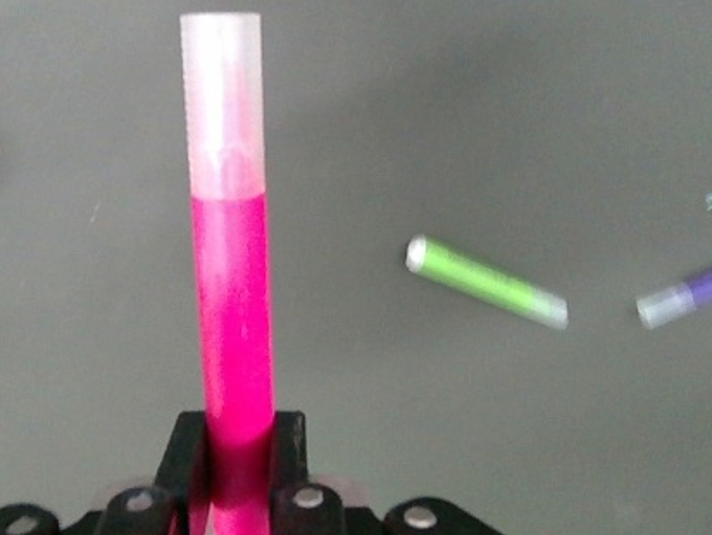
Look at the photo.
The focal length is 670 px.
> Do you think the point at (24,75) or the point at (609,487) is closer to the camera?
The point at (24,75) is in front.
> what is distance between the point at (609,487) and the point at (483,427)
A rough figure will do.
Somewhere around 164mm.
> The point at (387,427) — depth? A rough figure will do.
About 528mm.
